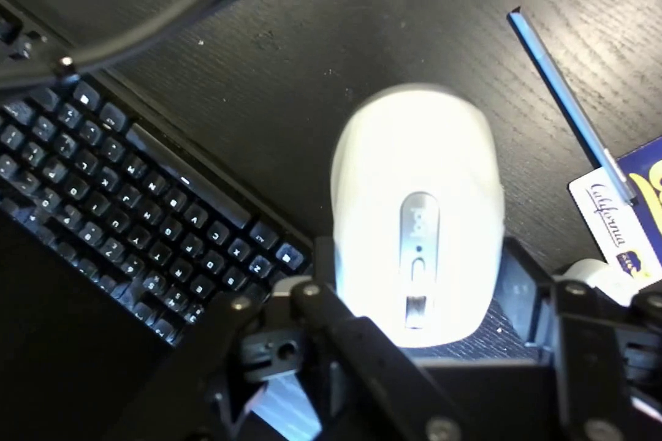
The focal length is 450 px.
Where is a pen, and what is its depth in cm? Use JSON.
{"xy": [568, 103], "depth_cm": 31.0}
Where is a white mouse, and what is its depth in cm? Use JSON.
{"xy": [415, 187], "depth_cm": 15.5}
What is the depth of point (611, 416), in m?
0.072
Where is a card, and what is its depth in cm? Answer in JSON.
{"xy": [655, 236], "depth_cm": 32.0}
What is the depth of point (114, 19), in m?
0.334
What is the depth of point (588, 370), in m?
0.085
